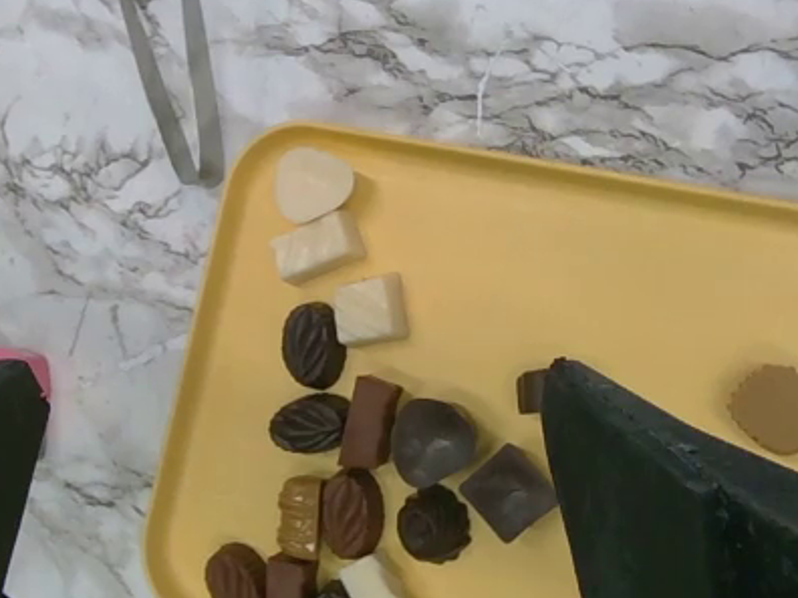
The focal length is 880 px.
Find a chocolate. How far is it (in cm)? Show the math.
Pixel: (436, 441)
Opposite edges: (391, 440), (479, 447)
Span in the image = √((479 − 391)² + (447 − 440)²) = 88 px
True span ≈ 3.3 cm
Distance from the camera = focal length × true span / span in the image = 880 × 3.3 / 88 = 33.0 cm
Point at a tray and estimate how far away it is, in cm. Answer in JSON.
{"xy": [668, 284], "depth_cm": 31.5}
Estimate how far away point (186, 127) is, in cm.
40.7
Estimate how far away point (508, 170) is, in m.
0.34
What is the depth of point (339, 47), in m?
0.38
